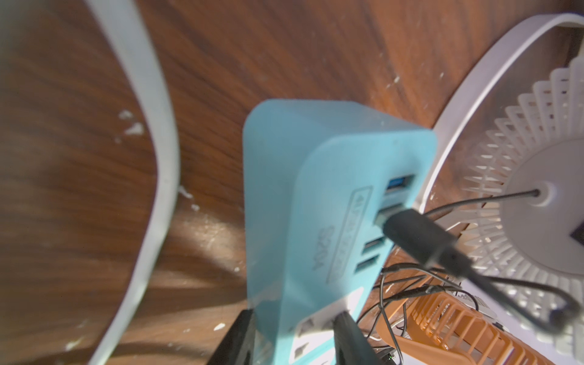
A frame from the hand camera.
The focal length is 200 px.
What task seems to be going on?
Plugging in or unplugging a cable
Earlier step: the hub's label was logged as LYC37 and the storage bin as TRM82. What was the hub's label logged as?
The hub's label was logged as LYC37.
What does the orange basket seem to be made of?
It seems to be made of plastic.
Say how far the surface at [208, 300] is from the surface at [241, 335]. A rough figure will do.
Around 0.03 metres.
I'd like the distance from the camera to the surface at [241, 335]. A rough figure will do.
Around 0.07 metres.
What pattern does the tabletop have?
The tabletop has a brown wood-grain pattern with some pale specks.
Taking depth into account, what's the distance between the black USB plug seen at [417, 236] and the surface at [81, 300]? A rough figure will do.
Around 0.10 metres.
